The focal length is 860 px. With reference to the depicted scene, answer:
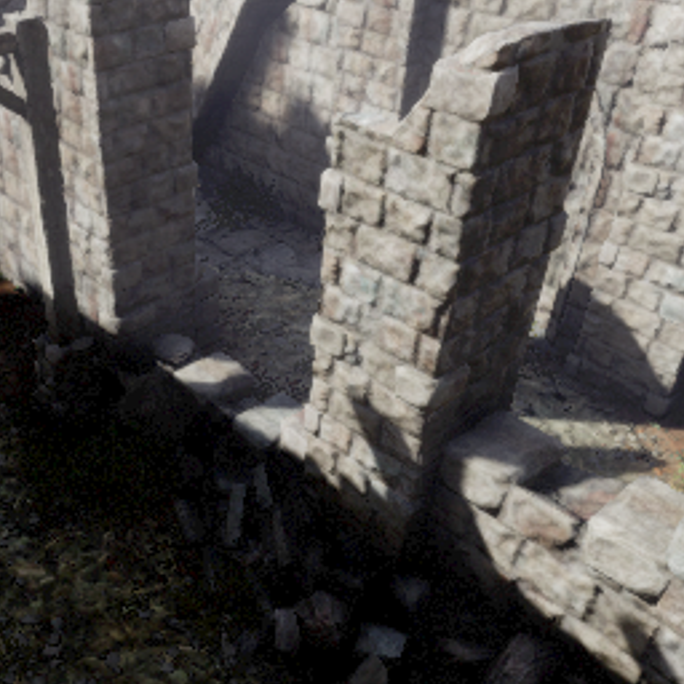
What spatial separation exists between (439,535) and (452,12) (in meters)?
7.28

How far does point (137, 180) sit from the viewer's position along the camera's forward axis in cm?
972

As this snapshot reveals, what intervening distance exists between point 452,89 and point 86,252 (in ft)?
19.1

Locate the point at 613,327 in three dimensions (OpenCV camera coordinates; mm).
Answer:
(3236, -139, 11722)

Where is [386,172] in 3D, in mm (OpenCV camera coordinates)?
(254, -1221, 6536)

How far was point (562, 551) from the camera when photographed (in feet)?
23.5

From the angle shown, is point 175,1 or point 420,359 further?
point 175,1

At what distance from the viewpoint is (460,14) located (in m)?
12.0

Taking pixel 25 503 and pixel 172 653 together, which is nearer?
pixel 172 653

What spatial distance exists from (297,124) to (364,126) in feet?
27.8

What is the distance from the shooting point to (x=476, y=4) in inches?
464

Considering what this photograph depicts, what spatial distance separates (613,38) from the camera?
1083 centimetres

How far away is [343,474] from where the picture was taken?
8.21m

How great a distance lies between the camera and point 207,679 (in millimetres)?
7404

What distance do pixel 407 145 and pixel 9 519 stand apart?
572 centimetres

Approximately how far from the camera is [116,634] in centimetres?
766

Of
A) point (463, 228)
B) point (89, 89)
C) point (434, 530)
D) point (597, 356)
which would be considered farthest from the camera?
point (597, 356)

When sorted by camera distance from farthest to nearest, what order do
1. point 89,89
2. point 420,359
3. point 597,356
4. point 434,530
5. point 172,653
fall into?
point 597,356 → point 89,89 → point 434,530 → point 172,653 → point 420,359

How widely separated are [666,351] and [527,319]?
435 centimetres

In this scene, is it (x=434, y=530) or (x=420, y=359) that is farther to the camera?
(x=434, y=530)

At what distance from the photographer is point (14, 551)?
8.33 m

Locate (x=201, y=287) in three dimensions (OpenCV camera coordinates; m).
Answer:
(-1.96, -0.73, 11.53)

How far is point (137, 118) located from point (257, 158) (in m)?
6.40
